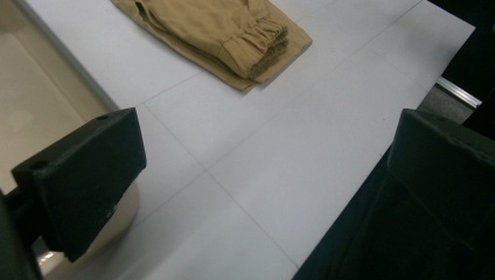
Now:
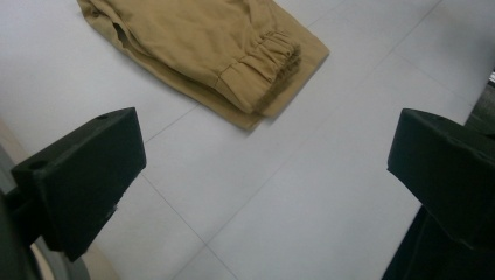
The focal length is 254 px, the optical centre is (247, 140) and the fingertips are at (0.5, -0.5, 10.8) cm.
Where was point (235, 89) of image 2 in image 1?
[234, 55]
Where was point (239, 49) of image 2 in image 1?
[239, 29]
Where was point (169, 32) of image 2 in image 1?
[182, 13]
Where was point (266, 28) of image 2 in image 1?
[261, 15]
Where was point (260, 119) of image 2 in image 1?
[254, 84]
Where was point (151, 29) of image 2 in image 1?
[167, 9]
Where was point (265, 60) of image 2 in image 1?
[259, 36]
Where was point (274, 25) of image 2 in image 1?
[268, 13]
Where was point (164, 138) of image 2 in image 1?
[174, 92]
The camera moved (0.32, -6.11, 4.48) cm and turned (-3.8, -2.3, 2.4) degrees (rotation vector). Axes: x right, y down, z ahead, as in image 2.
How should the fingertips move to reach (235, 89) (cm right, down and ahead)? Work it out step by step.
In image 1: (234, 55)
Lens distortion: small
Without the rotation = (234, 55) rotated by (3.8, 2.3, -2.4) degrees = (240, 36)
Shift in y = 36 − 89 = -53 px
Pixels from centre = 36 − 140 = -104 px
Depth = (focal length × move down − pixels from centre × move ahead) ÷ shift = (254 × (-6.11) − (-104) × 4.48) ÷ (-53) = (-1551.94 − (-465.92)) ÷ (-53) = -1086.02 ÷ (-53) = 20.5 cm
Right of the camera = (x − centre x) × depth ÷ focal length = (235 − 247) × 20.5 ÷ 254 = -1.0 cm
Down from the camera = (y − centre y) × depth ÷ focal length = (89 − 140) × 20.5 ÷ 254 = -4.1 cm
Offset = (right, down, depth) − fingertips = (-1.0, -4.1, 20.5) − (0.5, -0.5, 10.8) = (-1.5, -3.6, 9.7) cm
Would closing now pinch that exact spot? no
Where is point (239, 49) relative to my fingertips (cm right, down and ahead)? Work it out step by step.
In image 1: (239, 29)
Lens distortion: small
Without the rotation = (239, 29) rotated by (3.8, 2.3, -2.4) degrees = (244, 9)
Shift in y = 9 − 49 = -40 px
Pixels from centre = 9 − 140 = -131 px
Depth = (focal length × move down − pixels from centre × move ahead) ÷ shift = (254 × (-6.11) − (-131) × 4.48) ÷ (-40) = (-1551.94 − (-586.88)) ÷ (-40) = -965.06 ÷ (-40) = 24.1 cm
Right of the camera = (x − centre x) × depth ÷ focal length = (239 − 247) × 24.1 ÷ 254 = -0.8 cm
Down from the camera = (y − centre y) × depth ÷ focal length = (49 − 140) × 24.1 ÷ 254 = -8.6 cm
Offset = (right, down, depth) − fingertips = (-0.8, -8.6, 24.1) − (0.5, -0.5, 10.8) = (-1.3, -8.1, 13.3) cm
Would closing now pinch that exact spot? no
